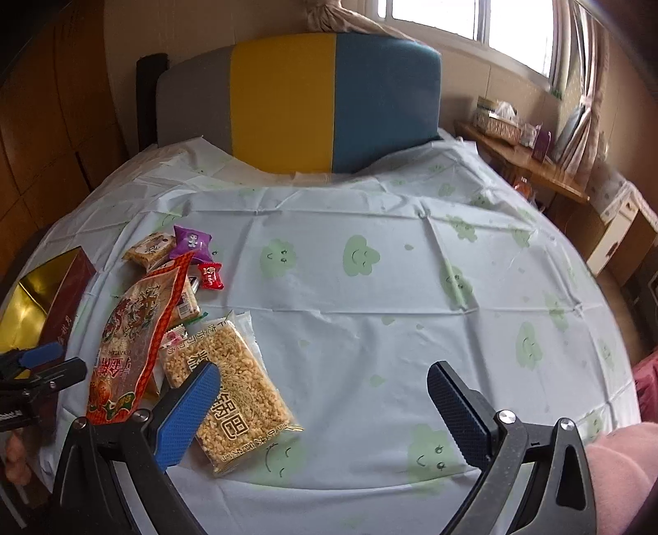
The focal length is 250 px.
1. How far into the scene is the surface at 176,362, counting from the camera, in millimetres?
around 169 mm
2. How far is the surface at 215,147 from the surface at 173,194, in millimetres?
around 457 mm
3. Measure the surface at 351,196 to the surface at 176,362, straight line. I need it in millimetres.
around 336 mm
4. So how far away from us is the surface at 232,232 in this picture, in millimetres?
around 324 mm
